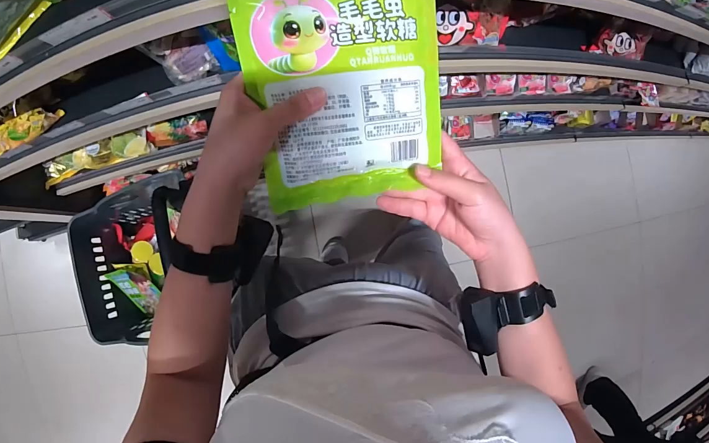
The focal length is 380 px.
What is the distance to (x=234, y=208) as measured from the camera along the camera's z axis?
0.33 metres

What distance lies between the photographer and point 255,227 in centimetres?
39.8

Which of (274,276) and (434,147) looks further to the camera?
(274,276)

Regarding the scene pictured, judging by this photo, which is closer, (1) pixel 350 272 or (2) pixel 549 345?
(2) pixel 549 345

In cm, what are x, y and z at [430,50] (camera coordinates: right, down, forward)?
(6.8, -15.2, 30.9)

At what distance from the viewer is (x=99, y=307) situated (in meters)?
0.88

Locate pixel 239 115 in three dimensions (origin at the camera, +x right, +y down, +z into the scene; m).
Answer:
(-0.096, -0.090, 0.302)

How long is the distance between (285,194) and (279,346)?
153 millimetres

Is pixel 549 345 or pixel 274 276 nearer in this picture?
pixel 549 345

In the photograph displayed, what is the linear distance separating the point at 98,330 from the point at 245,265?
79.7 cm

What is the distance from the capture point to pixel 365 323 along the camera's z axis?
1.219 feet

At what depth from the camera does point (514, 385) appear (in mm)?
239

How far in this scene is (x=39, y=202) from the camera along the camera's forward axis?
0.84 metres

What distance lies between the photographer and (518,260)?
35.5 centimetres

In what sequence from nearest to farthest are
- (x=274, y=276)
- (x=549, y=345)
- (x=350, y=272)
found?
(x=549, y=345) < (x=350, y=272) < (x=274, y=276)

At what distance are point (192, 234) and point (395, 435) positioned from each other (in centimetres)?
23.2

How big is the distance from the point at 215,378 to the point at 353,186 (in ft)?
0.75

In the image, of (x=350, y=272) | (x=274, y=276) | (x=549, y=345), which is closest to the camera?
(x=549, y=345)

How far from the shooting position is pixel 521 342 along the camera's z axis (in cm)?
35.2

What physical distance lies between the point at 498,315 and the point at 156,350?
1.123 feet

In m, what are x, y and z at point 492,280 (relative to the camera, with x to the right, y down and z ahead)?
(0.141, 0.058, 0.367)

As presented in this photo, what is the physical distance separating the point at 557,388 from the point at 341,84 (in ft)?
1.21

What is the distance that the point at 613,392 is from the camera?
1234 millimetres
